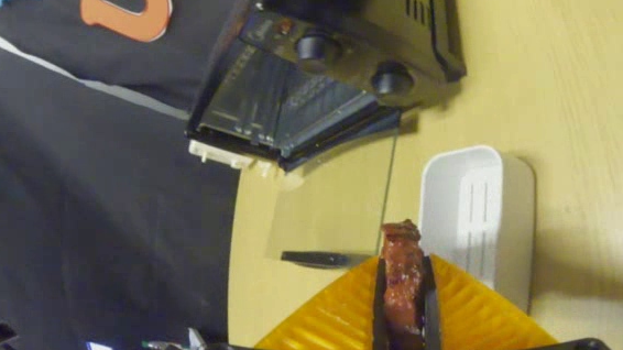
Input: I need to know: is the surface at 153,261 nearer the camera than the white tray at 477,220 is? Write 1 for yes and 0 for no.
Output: 0
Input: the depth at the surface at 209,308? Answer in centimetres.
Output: Roughly 123.6 cm from the viewpoint.
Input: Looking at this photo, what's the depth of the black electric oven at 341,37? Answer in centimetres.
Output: I'd estimate 22.7 cm.
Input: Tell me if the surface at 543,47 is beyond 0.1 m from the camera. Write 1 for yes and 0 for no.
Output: 1
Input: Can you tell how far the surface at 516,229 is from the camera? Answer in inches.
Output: 7.3 in.
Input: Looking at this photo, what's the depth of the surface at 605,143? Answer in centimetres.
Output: The depth is 16.1 cm.
